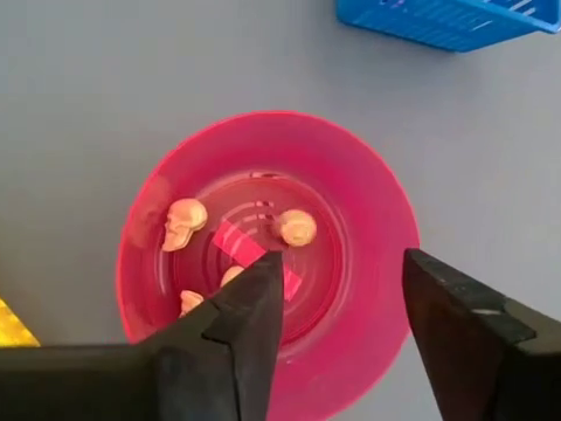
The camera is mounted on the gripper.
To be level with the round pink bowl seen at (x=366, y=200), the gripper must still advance 71 mm.
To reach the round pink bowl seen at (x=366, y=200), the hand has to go right.
